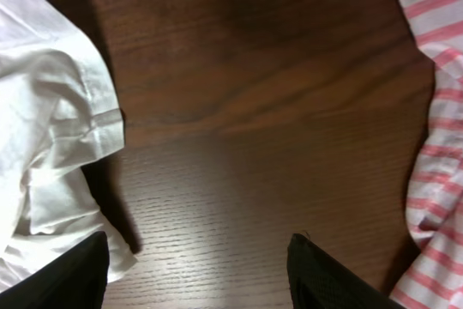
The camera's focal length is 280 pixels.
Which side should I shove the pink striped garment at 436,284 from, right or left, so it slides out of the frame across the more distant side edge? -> right
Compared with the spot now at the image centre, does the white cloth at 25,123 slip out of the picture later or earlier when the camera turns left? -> later
